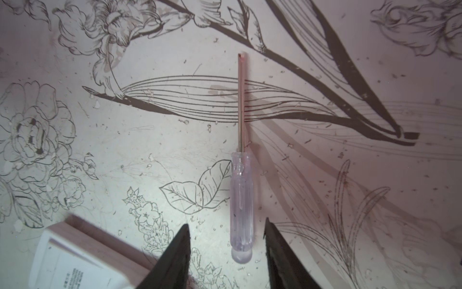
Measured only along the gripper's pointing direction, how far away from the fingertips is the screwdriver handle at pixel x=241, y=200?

1.3 inches

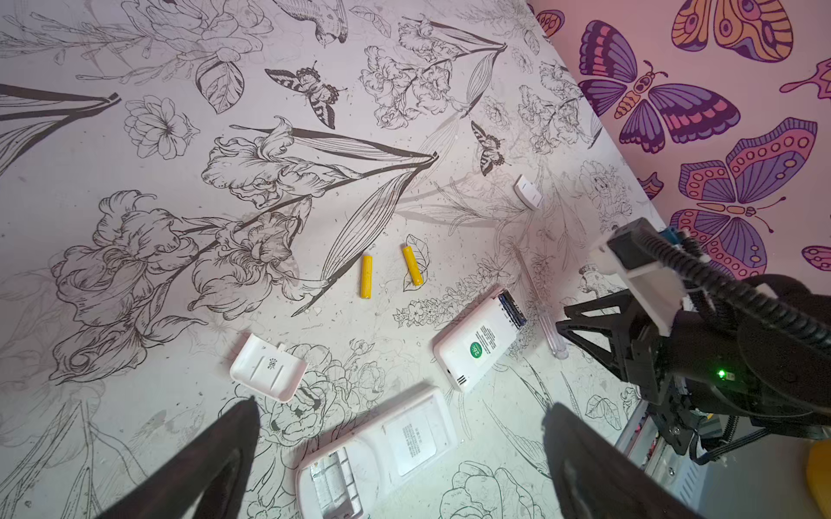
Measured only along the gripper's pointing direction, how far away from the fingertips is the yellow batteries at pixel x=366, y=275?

7.9 inches

